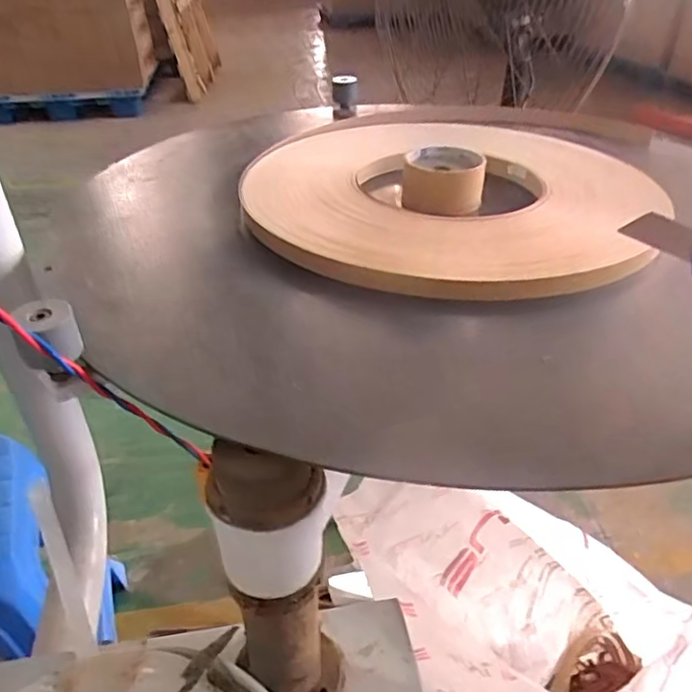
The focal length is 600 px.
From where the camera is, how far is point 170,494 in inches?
53.33

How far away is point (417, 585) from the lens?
2.615 ft

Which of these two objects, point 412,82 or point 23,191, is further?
point 23,191

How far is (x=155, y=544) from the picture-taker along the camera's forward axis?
49.82 inches

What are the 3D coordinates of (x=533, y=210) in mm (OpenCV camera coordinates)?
(176, -127, 571)

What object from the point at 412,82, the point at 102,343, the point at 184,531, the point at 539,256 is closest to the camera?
the point at 102,343

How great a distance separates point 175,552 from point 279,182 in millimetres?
923

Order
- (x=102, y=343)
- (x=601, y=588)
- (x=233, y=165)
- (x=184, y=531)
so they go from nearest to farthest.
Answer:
(x=102, y=343) < (x=601, y=588) < (x=233, y=165) < (x=184, y=531)

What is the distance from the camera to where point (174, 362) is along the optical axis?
16.37 inches

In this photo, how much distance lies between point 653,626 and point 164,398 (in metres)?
0.479

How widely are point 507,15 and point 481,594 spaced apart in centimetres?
92.8

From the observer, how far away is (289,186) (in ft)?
2.035

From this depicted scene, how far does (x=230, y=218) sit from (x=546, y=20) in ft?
2.441

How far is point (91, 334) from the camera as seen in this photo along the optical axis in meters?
0.423

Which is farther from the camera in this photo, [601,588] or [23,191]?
[23,191]

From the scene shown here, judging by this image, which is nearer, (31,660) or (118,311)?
(118,311)

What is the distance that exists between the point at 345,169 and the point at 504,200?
7.18 inches

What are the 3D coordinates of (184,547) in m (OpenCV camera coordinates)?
(-0.346, 0.430, 1.269)

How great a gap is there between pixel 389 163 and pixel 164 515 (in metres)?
0.981

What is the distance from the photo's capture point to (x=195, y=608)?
3.814ft

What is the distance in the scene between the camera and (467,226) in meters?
0.550

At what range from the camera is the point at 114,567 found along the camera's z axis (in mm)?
1186

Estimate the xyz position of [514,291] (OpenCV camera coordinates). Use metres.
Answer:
(0.132, -0.043, 0.476)
